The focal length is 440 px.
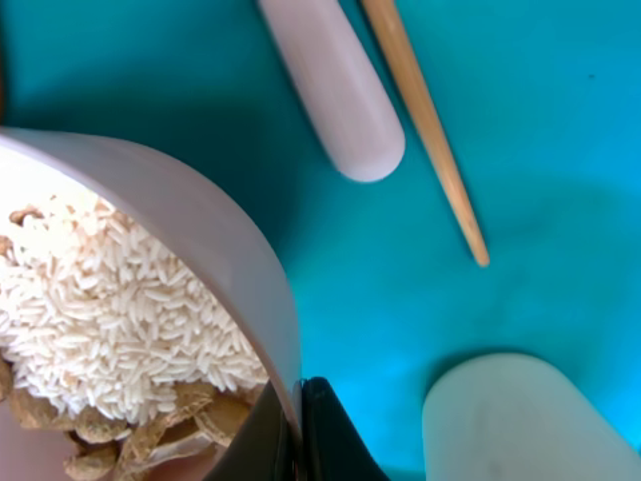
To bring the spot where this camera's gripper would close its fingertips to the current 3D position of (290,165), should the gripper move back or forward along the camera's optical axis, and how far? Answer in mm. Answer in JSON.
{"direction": "forward", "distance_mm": 39}

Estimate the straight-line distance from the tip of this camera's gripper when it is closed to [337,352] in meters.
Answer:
0.072

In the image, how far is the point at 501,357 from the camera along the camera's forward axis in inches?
6.35

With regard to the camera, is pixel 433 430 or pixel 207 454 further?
pixel 433 430

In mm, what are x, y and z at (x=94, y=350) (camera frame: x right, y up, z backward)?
(-57, -28, -105)

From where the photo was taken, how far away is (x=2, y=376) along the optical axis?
0.360ft

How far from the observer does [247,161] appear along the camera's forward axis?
13.3 cm

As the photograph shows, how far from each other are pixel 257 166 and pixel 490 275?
8.6 cm

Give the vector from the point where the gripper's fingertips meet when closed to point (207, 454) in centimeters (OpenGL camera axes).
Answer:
(-2.4, -2.3, -1.8)

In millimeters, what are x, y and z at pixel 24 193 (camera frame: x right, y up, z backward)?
(-69, 11, -97)

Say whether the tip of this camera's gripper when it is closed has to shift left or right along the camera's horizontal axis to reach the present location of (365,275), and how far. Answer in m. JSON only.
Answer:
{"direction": "right", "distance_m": 0.021}

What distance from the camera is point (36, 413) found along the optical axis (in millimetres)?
111

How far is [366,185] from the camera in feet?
0.447

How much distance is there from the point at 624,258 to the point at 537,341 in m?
0.040

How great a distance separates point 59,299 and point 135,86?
0.064 metres

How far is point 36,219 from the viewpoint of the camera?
100mm

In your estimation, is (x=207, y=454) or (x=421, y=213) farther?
(x=421, y=213)

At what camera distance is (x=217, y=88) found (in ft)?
0.407

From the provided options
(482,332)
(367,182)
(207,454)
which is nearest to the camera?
(207,454)

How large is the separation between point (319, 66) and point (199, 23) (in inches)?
1.40

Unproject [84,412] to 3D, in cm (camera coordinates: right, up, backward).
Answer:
(-6.2, -4.5, -11.0)

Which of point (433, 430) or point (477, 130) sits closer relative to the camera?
point (477, 130)

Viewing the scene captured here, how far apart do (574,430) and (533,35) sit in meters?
0.112

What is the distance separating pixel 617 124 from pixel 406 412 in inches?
4.94

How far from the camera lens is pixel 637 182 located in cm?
13.6

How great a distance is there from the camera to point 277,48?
0.119 meters

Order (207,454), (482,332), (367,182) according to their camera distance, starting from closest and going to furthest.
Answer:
(207,454)
(367,182)
(482,332)
